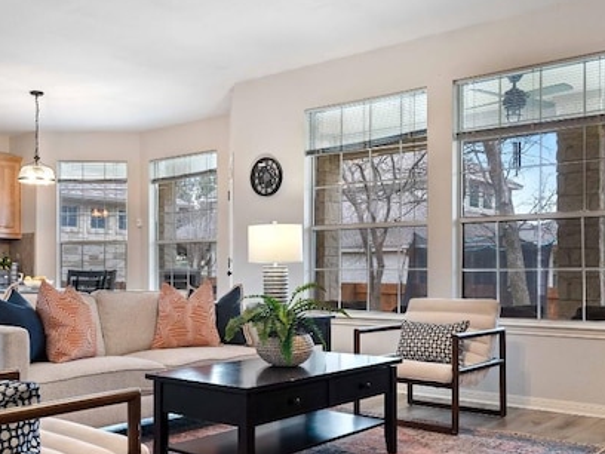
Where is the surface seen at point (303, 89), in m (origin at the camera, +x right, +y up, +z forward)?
(0.00, 1.23, 6.41)

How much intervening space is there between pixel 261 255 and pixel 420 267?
1.31 m

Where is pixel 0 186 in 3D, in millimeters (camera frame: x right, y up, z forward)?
(-3815, 518, 8716)

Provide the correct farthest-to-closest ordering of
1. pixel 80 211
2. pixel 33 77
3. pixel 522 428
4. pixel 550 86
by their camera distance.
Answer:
pixel 80 211, pixel 33 77, pixel 550 86, pixel 522 428

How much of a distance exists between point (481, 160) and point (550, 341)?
1.44 meters

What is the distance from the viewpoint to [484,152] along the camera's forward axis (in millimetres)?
5479

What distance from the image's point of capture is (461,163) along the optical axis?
5.59 m

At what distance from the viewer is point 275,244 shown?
17.8 feet

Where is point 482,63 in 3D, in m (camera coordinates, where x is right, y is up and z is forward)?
(1.34, 1.22, 5.43)

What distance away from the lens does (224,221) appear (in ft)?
26.2

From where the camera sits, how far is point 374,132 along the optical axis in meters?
6.05

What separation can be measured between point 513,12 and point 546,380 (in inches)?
103

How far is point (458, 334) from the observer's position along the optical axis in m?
4.32

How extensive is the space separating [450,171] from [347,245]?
1.15 m

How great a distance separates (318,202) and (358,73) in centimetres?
117

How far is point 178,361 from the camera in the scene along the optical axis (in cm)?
424

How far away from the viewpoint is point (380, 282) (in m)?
5.98

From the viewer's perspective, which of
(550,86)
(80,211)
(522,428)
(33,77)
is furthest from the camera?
(80,211)

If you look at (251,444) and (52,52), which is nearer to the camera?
(251,444)

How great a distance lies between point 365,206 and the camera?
6100 millimetres

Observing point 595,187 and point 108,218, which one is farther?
point 108,218

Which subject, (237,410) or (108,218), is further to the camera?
(108,218)

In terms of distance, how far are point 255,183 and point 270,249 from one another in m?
1.43
